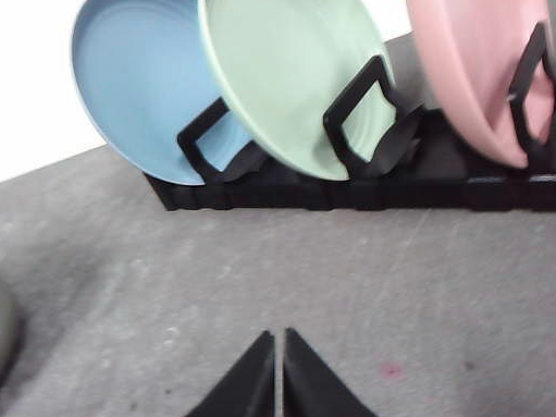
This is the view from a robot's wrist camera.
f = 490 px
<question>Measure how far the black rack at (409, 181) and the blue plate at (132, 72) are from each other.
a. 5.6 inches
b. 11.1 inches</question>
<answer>b</answer>
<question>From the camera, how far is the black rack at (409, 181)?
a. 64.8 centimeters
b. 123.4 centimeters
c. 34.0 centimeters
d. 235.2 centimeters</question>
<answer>c</answer>
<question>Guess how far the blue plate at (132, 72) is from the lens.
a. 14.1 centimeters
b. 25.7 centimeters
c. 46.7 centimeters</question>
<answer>c</answer>
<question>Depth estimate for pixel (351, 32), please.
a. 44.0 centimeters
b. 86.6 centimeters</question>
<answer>a</answer>
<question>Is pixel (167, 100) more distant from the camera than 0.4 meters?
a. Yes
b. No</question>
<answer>a</answer>
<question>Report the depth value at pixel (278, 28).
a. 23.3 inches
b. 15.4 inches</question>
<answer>b</answer>
